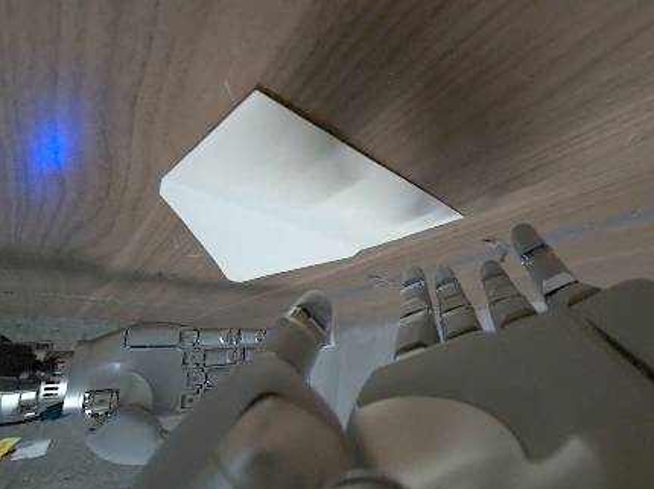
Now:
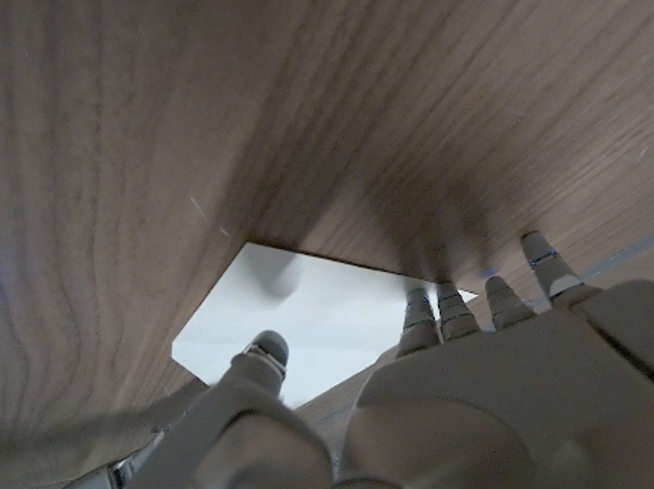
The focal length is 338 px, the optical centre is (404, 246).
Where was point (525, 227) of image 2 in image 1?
[512, 178]
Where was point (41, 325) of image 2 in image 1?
[81, 159]
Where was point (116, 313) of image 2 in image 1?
[145, 165]
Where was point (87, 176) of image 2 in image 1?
[141, 43]
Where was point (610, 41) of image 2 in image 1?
[616, 32]
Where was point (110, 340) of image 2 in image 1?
[135, 187]
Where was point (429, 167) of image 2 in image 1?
[435, 105]
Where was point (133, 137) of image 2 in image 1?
[185, 18]
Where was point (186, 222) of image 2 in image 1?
[217, 102]
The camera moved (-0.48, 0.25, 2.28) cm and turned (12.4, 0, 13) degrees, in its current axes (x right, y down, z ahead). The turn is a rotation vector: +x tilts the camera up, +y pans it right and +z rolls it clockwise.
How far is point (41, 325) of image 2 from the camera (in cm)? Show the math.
Same point in image 1: (81, 159)
Lens distortion: small, but non-square pixels can throw off triangulation
Estimated depth ≈ 14.4 cm
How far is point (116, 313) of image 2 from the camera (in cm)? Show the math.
Same point in image 1: (145, 165)
Lens distortion: small, but non-square pixels can throw off triangulation
Estimated depth ≈ 15.0 cm
